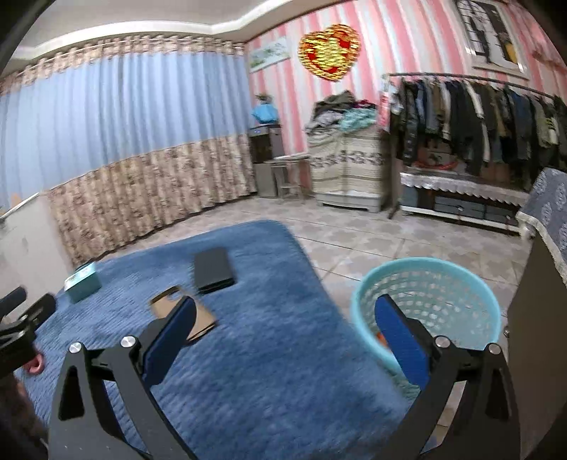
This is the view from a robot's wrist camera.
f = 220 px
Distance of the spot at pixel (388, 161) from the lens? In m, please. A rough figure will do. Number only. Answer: 1.88
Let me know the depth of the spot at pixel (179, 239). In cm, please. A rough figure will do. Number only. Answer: 205
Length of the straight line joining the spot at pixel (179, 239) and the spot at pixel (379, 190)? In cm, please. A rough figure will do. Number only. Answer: 203
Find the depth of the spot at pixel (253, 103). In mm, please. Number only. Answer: 2909
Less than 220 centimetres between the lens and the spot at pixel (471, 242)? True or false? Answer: True.
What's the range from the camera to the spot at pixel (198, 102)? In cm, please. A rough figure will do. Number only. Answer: 234
